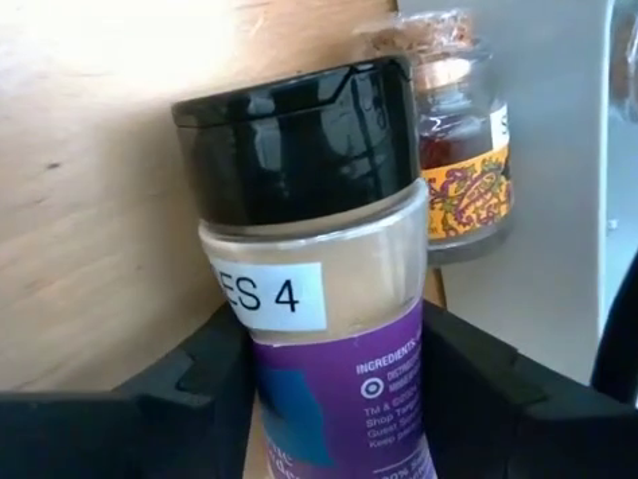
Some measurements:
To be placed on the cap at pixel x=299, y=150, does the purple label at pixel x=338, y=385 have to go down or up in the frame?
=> up
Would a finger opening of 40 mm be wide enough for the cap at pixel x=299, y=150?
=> Yes.
